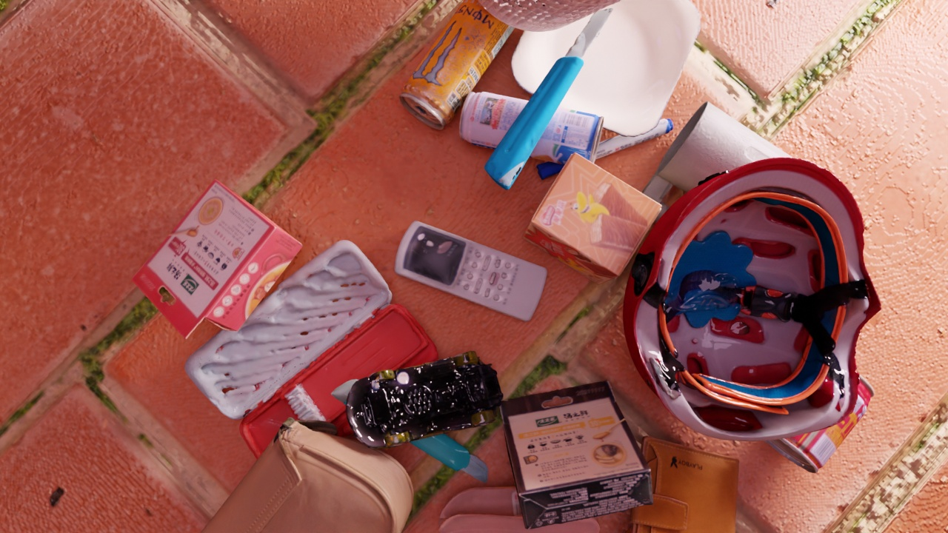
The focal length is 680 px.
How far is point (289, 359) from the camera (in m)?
0.629
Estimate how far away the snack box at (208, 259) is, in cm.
64.3
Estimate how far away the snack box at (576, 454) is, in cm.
62.3
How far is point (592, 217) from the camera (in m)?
0.609
